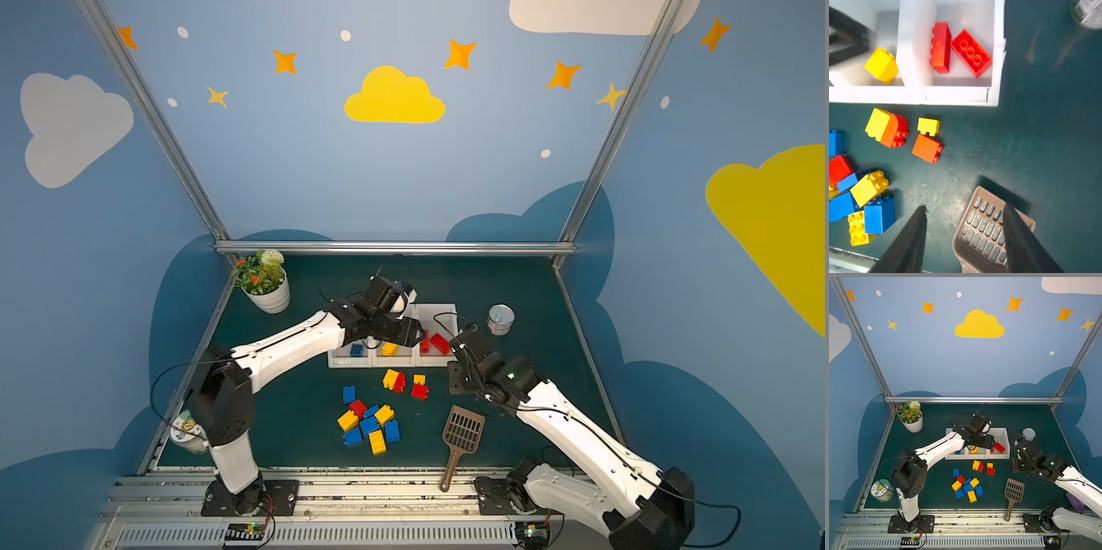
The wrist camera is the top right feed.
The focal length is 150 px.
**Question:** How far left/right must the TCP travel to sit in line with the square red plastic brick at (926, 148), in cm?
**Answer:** That's 5.3 centimetres left.

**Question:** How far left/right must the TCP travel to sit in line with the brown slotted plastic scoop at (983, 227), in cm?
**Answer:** That's 3.6 centimetres right.

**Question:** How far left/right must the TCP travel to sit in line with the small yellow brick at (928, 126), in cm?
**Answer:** That's 4.9 centimetres left.

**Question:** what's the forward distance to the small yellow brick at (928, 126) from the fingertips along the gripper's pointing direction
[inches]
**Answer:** 6.4 inches ahead.

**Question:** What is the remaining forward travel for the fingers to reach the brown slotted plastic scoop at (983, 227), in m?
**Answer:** The brown slotted plastic scoop at (983, 227): 0.083 metres.

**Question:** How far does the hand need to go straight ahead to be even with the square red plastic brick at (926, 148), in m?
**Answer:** Looks like 0.146 metres.

